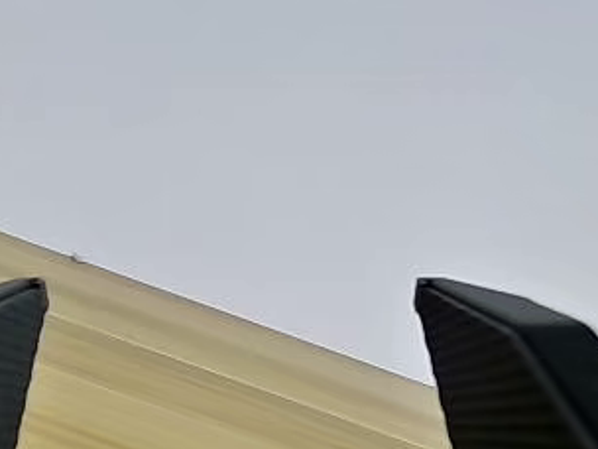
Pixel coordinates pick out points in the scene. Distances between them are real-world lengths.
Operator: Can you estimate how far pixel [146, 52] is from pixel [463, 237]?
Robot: 41.7 cm.
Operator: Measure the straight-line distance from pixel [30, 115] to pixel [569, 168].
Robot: 61.6 cm.
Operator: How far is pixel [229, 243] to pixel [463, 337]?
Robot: 63.0 cm.
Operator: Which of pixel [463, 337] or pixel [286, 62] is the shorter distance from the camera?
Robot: Pixel [463, 337].
